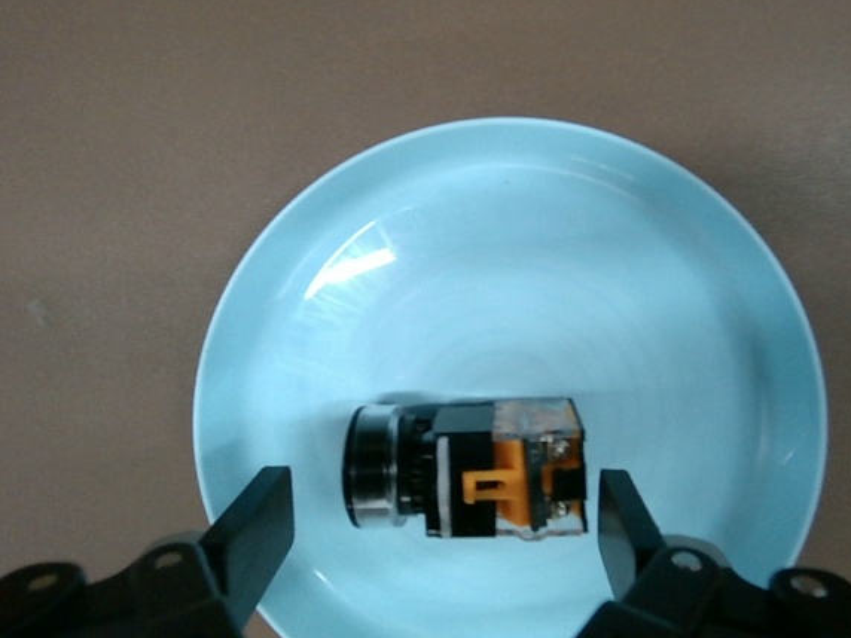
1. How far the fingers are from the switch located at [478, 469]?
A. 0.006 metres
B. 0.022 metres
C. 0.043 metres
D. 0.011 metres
B
